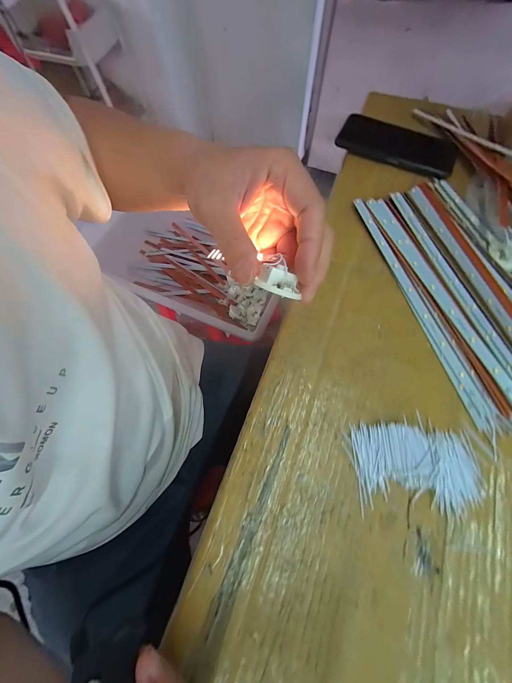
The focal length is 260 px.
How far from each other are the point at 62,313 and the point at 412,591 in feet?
1.091

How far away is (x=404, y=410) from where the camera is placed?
0.239 m

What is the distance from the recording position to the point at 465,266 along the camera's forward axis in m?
0.292

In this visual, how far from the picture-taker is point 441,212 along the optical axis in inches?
12.56

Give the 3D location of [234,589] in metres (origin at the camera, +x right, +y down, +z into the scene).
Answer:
(-0.016, 0.186, 0.193)

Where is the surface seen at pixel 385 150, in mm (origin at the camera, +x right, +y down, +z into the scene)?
(185, -273, 367)

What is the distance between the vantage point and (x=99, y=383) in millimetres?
229

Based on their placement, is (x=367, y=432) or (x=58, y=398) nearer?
(x=58, y=398)

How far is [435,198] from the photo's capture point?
32.8cm

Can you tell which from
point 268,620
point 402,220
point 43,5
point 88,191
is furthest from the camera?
point 43,5

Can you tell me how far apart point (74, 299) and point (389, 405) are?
28.6cm

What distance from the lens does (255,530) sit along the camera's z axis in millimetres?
205

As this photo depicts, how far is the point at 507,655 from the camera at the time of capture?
181mm

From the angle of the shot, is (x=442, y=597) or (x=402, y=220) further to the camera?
(x=402, y=220)

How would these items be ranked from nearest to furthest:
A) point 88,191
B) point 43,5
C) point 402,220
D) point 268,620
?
point 268,620 < point 88,191 < point 402,220 < point 43,5

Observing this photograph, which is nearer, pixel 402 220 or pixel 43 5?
pixel 402 220

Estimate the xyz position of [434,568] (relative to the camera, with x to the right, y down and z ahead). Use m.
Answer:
(0.137, 0.174, 0.197)

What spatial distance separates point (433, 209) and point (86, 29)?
1.469 meters

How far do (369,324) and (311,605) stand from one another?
0.243 metres

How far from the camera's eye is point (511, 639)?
7.26 inches

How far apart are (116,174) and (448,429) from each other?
409mm

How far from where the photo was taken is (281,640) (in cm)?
18.2

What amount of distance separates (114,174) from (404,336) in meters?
0.344
